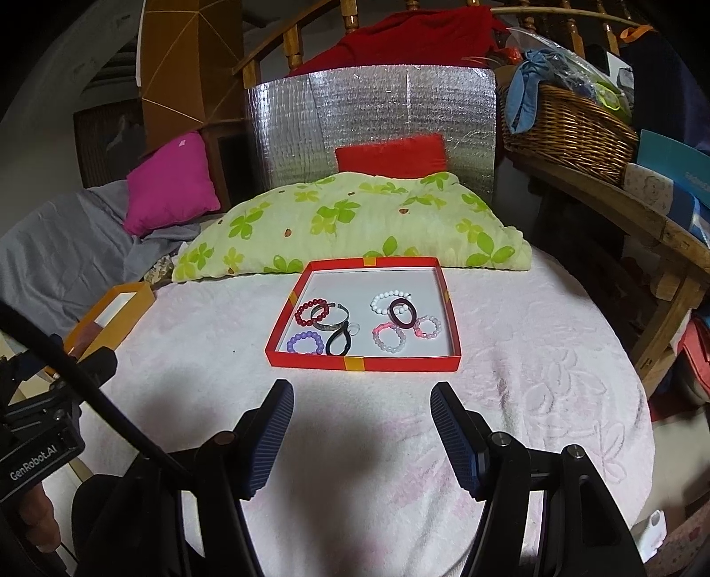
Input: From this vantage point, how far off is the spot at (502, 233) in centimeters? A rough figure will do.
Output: 52
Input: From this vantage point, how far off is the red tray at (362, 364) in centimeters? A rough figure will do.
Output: 35
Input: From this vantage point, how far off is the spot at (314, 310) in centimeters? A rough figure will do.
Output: 46
